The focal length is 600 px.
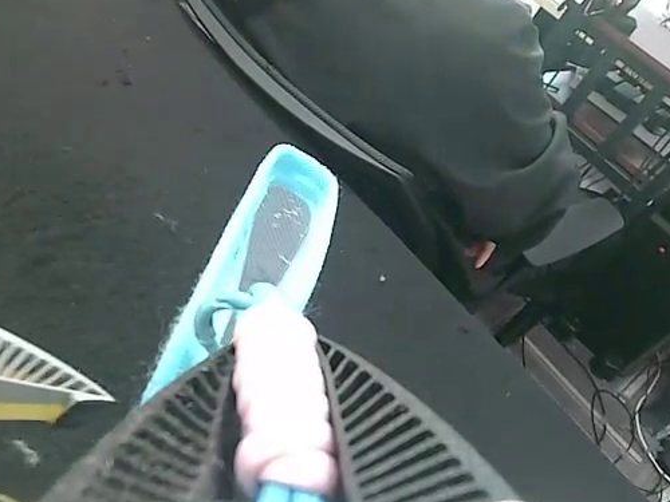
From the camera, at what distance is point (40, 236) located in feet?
1.328

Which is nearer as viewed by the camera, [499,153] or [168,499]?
[168,499]

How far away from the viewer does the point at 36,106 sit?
477 mm

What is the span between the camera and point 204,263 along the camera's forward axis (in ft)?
1.442

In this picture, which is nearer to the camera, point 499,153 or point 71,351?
point 71,351

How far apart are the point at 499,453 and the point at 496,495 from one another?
369mm

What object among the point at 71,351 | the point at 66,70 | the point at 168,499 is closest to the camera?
the point at 168,499

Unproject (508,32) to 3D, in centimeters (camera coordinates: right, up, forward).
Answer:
(16.2, 20.5, 56.5)

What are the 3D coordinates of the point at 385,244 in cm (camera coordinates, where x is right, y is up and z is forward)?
(4.4, 0.6, 52.3)

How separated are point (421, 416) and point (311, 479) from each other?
0.83 inches

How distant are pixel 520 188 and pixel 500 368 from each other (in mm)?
229

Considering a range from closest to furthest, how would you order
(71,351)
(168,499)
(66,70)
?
(168,499) → (71,351) → (66,70)

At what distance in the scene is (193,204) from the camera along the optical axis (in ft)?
1.546

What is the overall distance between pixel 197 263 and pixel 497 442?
0.825 feet

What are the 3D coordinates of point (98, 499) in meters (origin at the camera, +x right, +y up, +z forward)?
(-0.033, -0.034, 0.084)

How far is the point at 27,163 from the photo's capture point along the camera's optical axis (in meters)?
0.438

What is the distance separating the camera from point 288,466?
0.328ft

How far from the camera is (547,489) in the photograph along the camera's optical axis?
423mm

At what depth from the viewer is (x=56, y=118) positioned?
476 millimetres

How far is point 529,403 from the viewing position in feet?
1.534

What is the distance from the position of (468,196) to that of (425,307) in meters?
0.180

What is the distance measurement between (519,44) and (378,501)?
0.559 m
